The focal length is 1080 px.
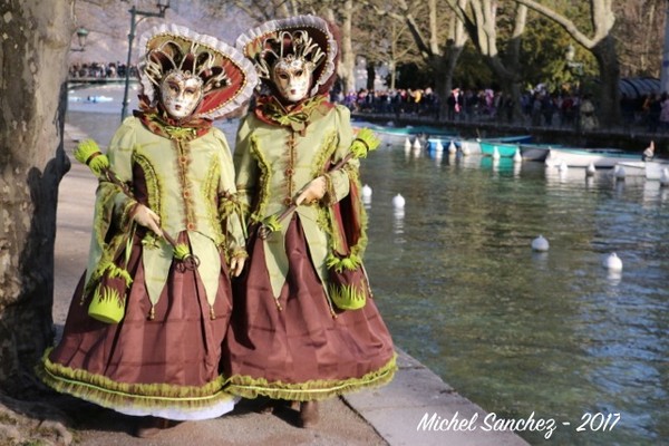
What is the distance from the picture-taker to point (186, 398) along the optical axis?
460cm

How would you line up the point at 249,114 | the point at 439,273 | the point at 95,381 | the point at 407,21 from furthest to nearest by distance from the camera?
the point at 407,21 → the point at 439,273 → the point at 249,114 → the point at 95,381

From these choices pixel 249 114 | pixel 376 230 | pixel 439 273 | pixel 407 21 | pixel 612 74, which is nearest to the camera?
pixel 249 114

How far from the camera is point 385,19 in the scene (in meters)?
56.8

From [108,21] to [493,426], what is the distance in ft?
185

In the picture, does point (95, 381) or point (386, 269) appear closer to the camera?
point (95, 381)

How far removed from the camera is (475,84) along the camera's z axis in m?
57.3

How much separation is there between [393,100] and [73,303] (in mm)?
49531

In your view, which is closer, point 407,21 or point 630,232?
point 630,232

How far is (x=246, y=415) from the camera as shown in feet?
16.8

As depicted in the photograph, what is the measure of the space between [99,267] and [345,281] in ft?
3.63

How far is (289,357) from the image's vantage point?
480 centimetres

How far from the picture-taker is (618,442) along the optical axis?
6.46 meters

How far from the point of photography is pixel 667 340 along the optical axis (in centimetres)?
899

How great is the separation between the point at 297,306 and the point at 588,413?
286 centimetres

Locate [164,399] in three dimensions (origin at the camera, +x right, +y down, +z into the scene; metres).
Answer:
(-0.72, 0.75, 4.57)

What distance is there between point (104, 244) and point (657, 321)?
20.7 ft

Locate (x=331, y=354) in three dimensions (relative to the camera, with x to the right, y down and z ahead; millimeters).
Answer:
(-13, 591, 4883)

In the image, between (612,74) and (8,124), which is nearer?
(8,124)

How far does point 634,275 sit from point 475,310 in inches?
115

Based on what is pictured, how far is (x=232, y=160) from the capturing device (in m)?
5.26

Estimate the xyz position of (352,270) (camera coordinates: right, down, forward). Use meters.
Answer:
(0.09, 0.22, 5.02)

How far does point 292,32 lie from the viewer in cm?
536
